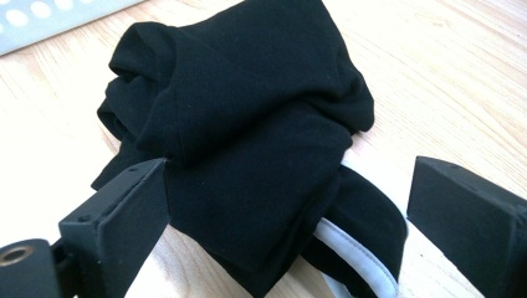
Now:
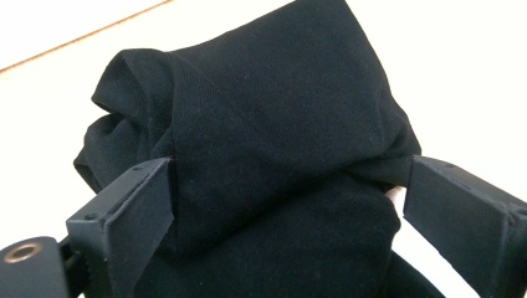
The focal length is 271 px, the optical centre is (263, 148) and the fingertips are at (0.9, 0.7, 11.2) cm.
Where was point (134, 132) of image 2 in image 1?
[147, 83]
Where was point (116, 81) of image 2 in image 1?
[130, 49]
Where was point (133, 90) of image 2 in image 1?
[145, 54]
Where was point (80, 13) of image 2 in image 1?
out of view
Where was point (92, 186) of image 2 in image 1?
[114, 129]
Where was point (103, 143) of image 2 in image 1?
[124, 92]
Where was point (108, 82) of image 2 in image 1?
[123, 50]
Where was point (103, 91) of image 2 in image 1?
[119, 57]
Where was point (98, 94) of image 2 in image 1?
[115, 61]
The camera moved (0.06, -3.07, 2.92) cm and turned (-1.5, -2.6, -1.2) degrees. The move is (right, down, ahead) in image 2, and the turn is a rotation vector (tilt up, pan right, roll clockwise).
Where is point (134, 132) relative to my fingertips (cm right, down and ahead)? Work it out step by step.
Match in image 1: (147, 83)
Lens distortion: small
Corrected for the turn = (147, 83) rotated by (1.5, 2.6, 1.2) degrees = (162, 74)
Parallax in y = 74 - 132 = -58 px
Pixels from centre = 74 - 148 = -74 px
Depth = (focal length × move down - pixels from centre × move ahead) / parallax = (271 × (-3.07) - (-74) × 2.92) / (-58) = (-831.97 - (-216.08)) / (-58) = -615.89 / (-58) = 10.6 cm
Right of the camera = (x - centre x) × depth / focal length = (134 - 263) × 10.6 / 271 = -5.0 cm
Down from the camera = (y - centre y) × depth / focal length = (132 - 148) × 10.6 / 271 = -0.6 cm
Offset = (right, down, depth) - fingertips = (-5.0, -0.6, 10.6) - (0.9, 0.7, 11.2) = (-5.9, -1.3, -0.6) cm
Would the fingertips close on that exact spot? no
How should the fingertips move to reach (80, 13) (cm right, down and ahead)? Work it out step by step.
Match in image 1: out of view, so can't triangulate
Depth ≈ 17.5 cm
Right of the camera ≈ -11.9 cm
Down from the camera ≈ -8.9 cm
Offset = (right, down, depth) - fingertips = (-11.9, -8.9, 17.5) - (0.9, 0.7, 11.2) = (-12.8, -9.6, 6.3) cm
Would the fingertips close on that exact spot? no
